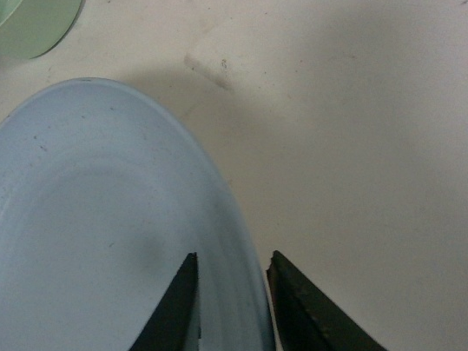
| the blue plate at (87,254) left or right of hand | left |
| tool tip to the blue plate at (87,254) along axis (millimeters) | 43 |
